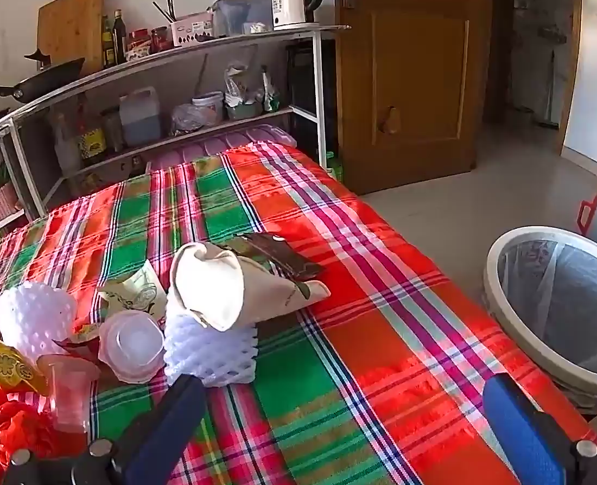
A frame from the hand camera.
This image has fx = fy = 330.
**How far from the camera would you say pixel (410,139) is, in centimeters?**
135.2

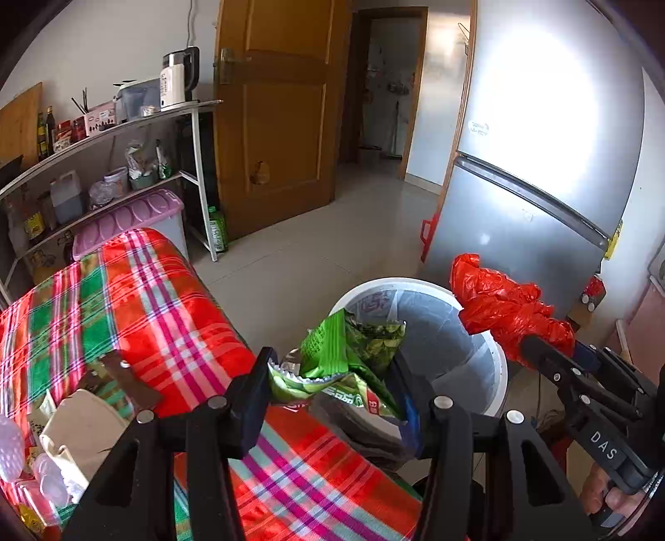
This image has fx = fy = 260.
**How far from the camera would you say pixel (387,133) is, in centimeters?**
302.5

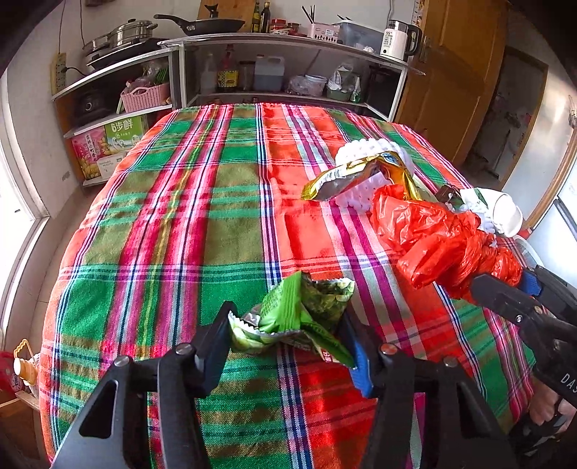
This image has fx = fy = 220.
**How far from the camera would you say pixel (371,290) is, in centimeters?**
13.9

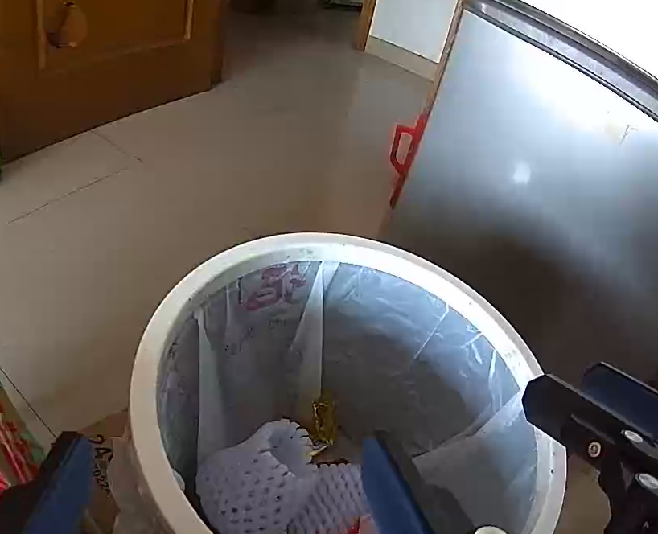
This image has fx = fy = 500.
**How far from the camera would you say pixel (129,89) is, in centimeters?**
125.2

